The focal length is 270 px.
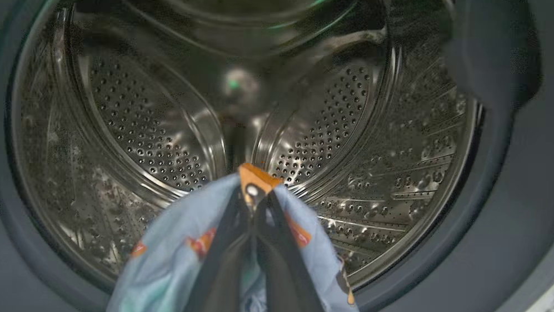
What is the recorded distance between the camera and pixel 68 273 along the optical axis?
6.97 inches

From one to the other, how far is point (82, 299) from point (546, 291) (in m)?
0.281

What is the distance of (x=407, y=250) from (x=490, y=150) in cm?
10.9

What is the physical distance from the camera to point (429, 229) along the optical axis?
24.8cm

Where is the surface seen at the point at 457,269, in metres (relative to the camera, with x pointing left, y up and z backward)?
(-0.133, -0.084, -0.212)

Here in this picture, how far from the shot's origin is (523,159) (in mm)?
176

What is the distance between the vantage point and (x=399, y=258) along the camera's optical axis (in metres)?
0.257

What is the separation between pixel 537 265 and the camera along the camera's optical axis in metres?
0.162

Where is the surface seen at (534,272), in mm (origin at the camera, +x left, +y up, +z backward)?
(-148, -67, -162)

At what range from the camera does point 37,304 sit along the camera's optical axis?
146 millimetres

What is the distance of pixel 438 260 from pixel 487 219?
0.051 meters

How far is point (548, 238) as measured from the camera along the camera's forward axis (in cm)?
15.7

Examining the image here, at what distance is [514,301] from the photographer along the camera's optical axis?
0.555ft
